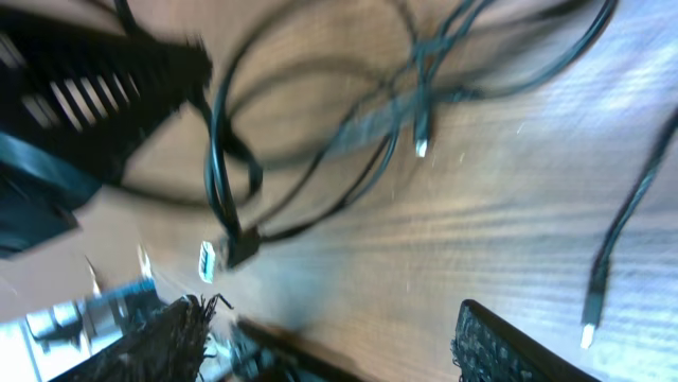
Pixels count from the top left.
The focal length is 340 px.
**Question:** What's the camera's distance to point 202,226 (cm)? Just the number.
**Answer:** 57.3

**Question:** Give the depth of point 451,120 relative to the camera. I need it in cm. Just the number.
**Answer:** 24.3

**Question:** What is the depth value of point 271,29 (cm)? Just the number.
**Answer:** 35.0

**Question:** Which object has the greater depth, point 446,267 or point 318,287?
**Answer:** point 318,287

